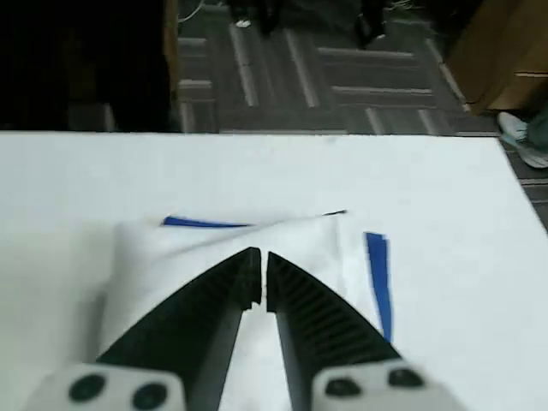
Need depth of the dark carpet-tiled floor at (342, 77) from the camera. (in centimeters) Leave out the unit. 160.9
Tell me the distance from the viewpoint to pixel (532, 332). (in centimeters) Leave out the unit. 35.7
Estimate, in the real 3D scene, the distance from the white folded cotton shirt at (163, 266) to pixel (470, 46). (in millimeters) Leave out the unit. 1764
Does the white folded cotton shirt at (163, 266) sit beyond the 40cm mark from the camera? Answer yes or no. no
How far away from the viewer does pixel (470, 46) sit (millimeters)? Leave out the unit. 1628
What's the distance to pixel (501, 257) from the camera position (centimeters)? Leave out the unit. 39.2
